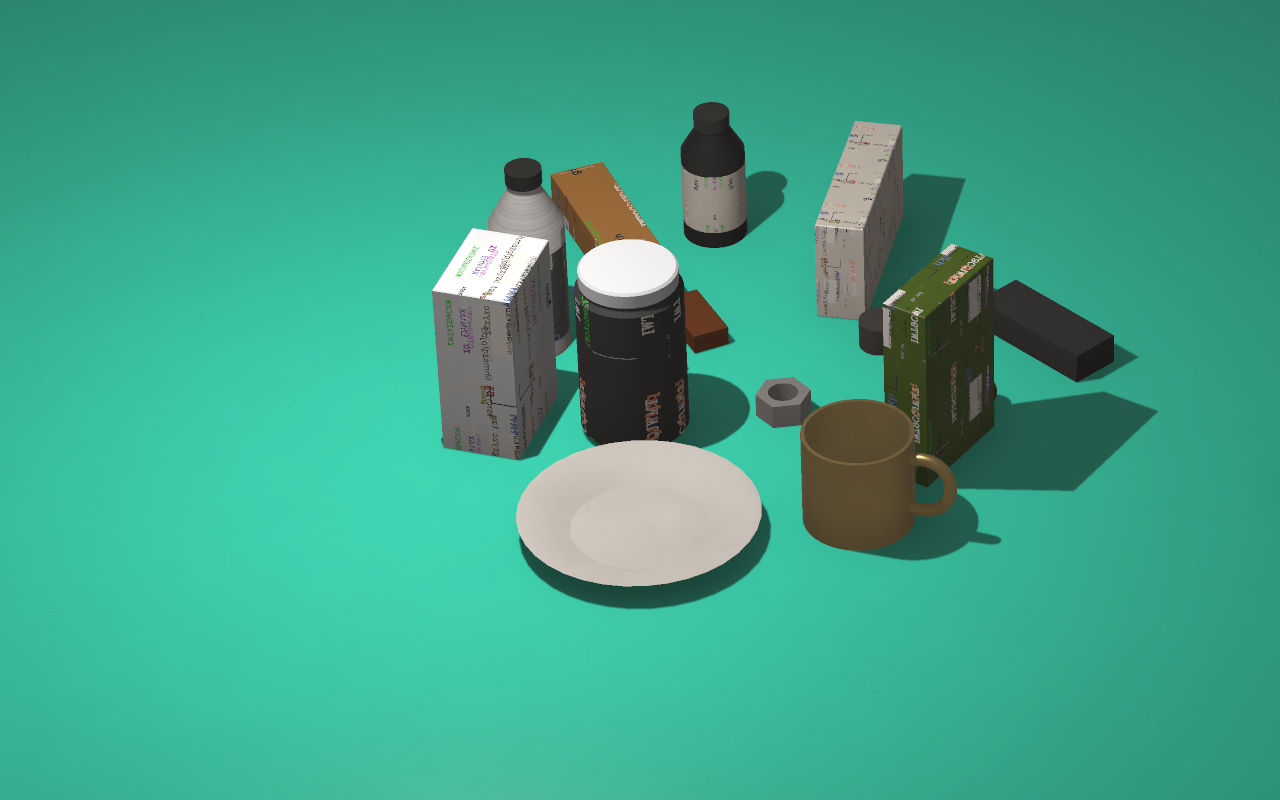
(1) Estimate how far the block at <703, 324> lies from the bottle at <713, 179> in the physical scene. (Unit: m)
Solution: ~0.15m
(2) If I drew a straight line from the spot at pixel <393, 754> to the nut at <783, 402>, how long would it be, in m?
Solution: ~0.50m
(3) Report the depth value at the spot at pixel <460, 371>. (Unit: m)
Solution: ~4.46m
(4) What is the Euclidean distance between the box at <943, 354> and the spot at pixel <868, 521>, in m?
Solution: ~0.14m
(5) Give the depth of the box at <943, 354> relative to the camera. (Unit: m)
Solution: ~4.39m
